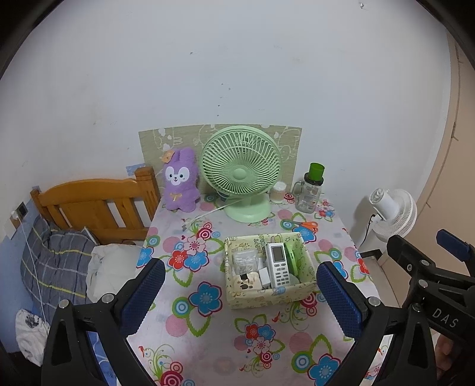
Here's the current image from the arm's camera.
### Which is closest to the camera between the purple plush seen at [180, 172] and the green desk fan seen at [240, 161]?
the green desk fan

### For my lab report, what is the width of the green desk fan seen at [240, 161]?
8.4 inches

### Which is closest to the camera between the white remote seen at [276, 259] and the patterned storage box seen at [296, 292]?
the patterned storage box

